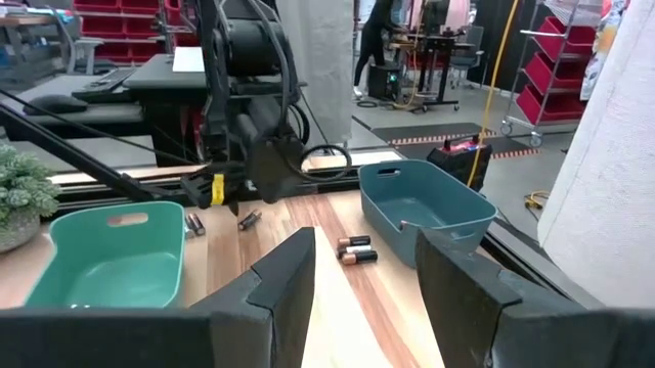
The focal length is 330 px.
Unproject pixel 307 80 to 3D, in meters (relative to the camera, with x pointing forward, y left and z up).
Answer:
(2.179, 0.158, 0.697)

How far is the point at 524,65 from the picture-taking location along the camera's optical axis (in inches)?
143.40

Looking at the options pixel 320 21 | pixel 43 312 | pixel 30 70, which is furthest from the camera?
pixel 30 70

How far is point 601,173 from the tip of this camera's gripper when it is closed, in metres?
0.157

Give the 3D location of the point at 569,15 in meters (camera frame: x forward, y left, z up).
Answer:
(3.019, -2.196, 1.572)

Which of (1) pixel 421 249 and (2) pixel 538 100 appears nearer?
(1) pixel 421 249

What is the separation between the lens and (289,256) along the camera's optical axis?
0.082 m

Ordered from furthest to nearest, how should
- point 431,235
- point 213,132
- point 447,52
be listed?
point 447,52 → point 213,132 → point 431,235

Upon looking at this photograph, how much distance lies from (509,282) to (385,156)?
76.0 cm

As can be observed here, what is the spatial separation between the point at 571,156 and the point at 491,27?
18.170ft

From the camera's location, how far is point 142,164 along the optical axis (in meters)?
0.881

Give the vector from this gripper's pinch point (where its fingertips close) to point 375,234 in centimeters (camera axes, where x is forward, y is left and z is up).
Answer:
(41.5, -5.8, -5.9)

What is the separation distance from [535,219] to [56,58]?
4760 mm

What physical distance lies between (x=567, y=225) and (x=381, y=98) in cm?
475.7

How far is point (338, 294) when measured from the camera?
16.06 inches

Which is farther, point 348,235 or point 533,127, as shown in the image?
point 533,127

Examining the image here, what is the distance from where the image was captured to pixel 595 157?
18.5 cm

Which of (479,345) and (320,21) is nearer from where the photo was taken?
(479,345)

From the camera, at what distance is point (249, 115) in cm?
35.5

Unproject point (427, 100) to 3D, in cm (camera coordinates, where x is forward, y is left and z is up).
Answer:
(474.0, -137.4, 122.4)

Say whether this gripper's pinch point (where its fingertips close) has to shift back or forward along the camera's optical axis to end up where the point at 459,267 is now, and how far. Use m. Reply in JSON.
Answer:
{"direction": "back", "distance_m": 0.034}

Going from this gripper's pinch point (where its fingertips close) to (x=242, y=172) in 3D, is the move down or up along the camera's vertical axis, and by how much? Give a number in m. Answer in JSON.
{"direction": "up", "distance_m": 0.037}

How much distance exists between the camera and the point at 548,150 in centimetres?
342.2

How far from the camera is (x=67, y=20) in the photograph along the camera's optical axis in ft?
11.096

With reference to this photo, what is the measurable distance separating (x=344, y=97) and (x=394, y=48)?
2.520 m

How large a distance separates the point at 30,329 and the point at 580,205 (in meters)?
0.240

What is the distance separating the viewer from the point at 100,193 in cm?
56.0
